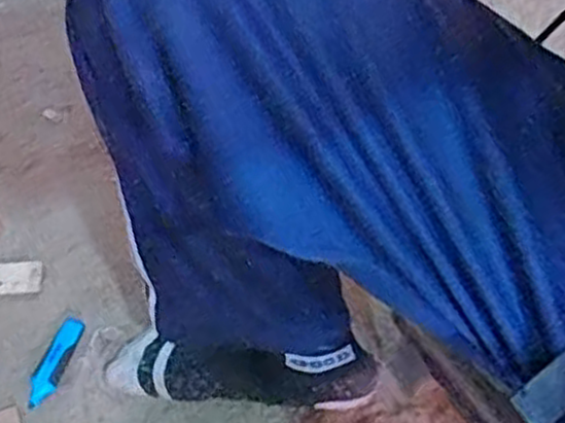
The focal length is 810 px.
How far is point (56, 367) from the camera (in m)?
0.82
